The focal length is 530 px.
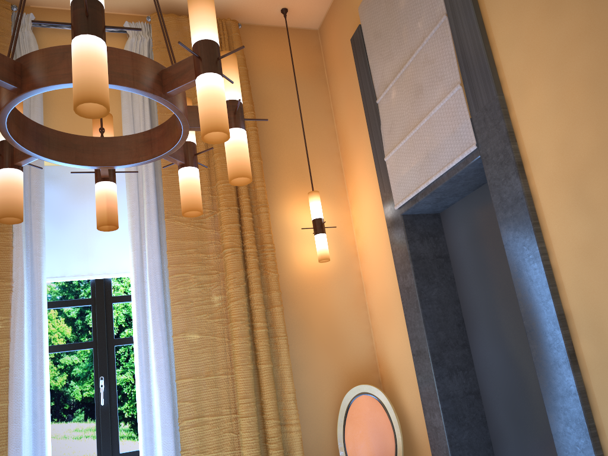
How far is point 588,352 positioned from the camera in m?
2.11

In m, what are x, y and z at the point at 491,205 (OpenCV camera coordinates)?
(1.07, -0.19, 3.00)

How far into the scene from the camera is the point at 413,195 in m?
3.21

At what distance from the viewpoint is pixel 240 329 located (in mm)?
3452

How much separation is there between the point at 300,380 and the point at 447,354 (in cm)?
107

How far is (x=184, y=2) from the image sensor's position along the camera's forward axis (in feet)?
13.5

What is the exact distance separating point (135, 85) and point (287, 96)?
2867mm

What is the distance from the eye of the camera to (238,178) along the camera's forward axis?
1.98 metres

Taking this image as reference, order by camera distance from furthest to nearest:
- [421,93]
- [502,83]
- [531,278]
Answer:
[421,93], [502,83], [531,278]

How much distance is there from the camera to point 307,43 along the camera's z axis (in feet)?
15.1

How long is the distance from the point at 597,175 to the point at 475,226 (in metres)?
1.13

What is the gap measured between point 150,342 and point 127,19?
2.55 m

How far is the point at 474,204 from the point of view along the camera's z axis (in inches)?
124

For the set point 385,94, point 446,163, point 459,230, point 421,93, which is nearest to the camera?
point 446,163

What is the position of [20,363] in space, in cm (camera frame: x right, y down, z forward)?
(-166, 72, 307)

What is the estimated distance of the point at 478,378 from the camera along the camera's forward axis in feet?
10.5

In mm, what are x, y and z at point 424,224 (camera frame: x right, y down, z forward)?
(787, -97, 3428)

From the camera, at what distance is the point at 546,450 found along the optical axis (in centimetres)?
269

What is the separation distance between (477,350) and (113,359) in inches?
94.5

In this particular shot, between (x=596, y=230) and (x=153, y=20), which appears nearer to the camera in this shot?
(x=596, y=230)

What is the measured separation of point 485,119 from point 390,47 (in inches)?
44.4

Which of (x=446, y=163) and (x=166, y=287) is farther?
(x=166, y=287)

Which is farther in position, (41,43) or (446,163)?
(41,43)
